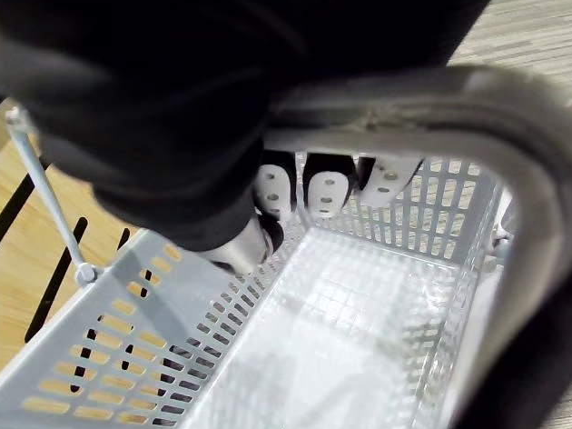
<question>Estimate the camera's range to the spot at (95, 349). Measure in mm.</question>
<answer>It's 183 millimeters away.</answer>
<question>What's the range from the camera to the spot at (287, 410), in mm?</question>
<answer>276 millimeters, roughly.</answer>
<question>Please compare the spot at (370, 215) and the handle at (468, 104) and say which is nearer to the camera.</question>
<answer>Should be the handle at (468, 104).</answer>
<question>Can you tell how far the spot at (156, 272) is from the camera, in mm?</question>
<answer>210 millimeters, roughly.</answer>
<question>between the spot at (398, 244) and the spot at (350, 132) which is further from camera</question>
<answer>The spot at (398, 244), by depth.</answer>
<question>Quick check: how far is the handle at (468, 104) from the spot at (95, 349), in mm?</question>
<answer>Roughly 240 millimeters.</answer>
<question>I need to know if the spot at (422, 277) is closer than 180 millimeters to the camera. Answer yes or no.</question>
<answer>no</answer>
